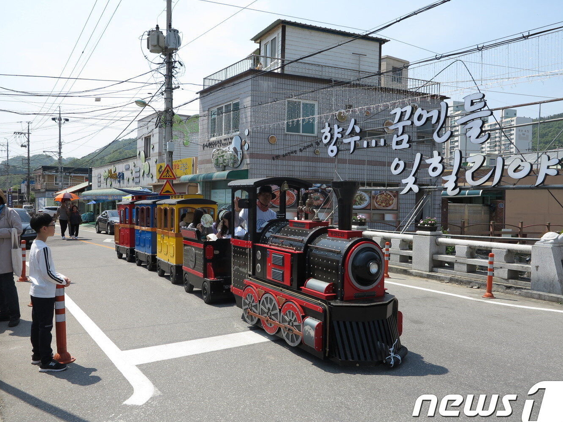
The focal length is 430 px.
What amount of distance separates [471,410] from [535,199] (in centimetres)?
2153

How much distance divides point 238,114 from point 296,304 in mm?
16254

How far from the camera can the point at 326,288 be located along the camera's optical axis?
5.23 meters

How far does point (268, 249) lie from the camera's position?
250 inches

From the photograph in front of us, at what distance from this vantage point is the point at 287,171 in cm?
2038

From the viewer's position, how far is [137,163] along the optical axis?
33.7 meters

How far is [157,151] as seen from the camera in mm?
30365

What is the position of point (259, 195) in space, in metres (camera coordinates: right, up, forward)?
(-0.36, 0.25, 6.99)

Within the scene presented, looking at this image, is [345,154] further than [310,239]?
Yes

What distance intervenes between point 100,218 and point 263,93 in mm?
13988

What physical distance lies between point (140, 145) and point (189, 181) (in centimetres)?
1302

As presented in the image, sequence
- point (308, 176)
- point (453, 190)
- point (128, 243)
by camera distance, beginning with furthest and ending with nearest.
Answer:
point (308, 176) > point (128, 243) > point (453, 190)

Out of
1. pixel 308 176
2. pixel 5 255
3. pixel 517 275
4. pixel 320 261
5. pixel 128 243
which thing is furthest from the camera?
pixel 308 176

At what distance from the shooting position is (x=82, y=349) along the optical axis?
18.3ft

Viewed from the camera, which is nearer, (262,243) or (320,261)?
(320,261)

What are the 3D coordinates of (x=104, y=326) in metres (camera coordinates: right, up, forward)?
(-2.70, -1.76, 6.63)

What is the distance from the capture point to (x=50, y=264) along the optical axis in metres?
4.88

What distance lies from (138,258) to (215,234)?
5.30 meters

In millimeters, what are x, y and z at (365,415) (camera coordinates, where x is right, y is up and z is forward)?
(745, -1824, 3843)

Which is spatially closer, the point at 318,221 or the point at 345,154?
the point at 318,221

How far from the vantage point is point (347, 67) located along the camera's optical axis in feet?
74.1

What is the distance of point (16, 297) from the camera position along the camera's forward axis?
667 centimetres

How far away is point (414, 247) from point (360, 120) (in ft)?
36.0
